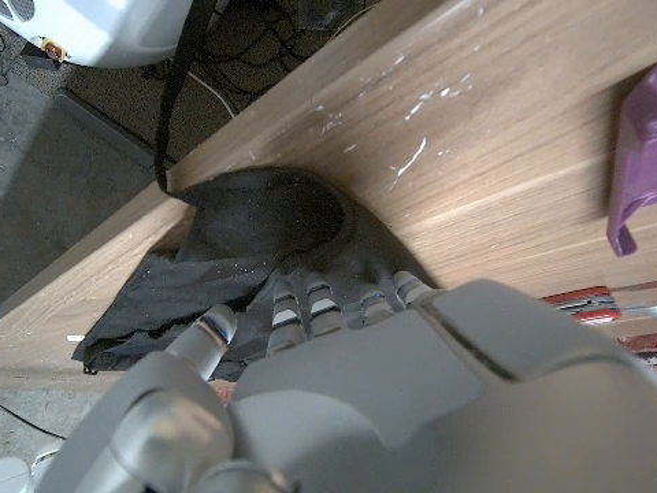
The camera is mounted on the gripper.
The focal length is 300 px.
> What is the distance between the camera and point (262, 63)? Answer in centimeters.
The distance from the camera to point (262, 63) comes out to 99.7 cm.
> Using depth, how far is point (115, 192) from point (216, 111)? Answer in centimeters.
Between point (115, 192) and point (216, 111), the distance is 48.9 cm.
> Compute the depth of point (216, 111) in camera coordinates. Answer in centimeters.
Measured from the camera, point (216, 111) is 106.7 cm away.
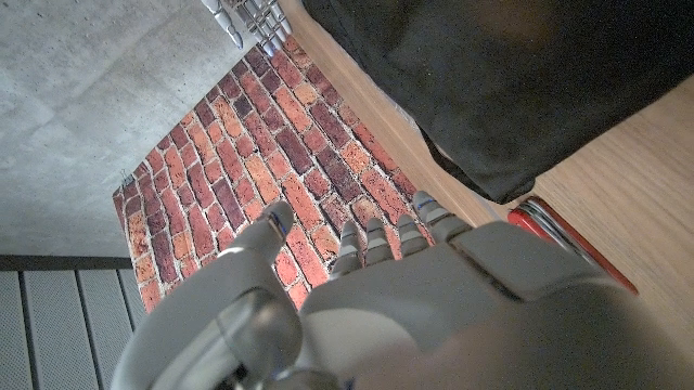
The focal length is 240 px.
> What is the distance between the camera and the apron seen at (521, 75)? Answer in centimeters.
The distance from the camera to the apron seen at (521, 75) comes out to 17.3 cm.
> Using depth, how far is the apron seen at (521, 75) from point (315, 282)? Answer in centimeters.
Between the apron seen at (521, 75) and point (315, 282), the distance is 59.0 cm.
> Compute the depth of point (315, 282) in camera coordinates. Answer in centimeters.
Measured from the camera, point (315, 282) is 65.0 cm away.
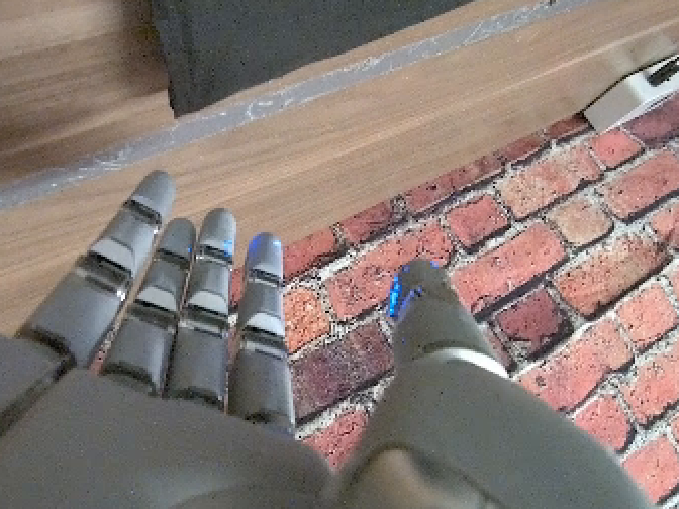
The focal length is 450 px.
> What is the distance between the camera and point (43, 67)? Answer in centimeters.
The distance from the camera to point (43, 67) comes out to 15.5 cm.
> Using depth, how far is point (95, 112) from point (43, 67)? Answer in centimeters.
Between point (95, 112) and point (43, 67), the distance is 3.3 cm.
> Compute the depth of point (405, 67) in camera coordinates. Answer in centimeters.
Measured from the camera, point (405, 67) is 33.3 cm away.
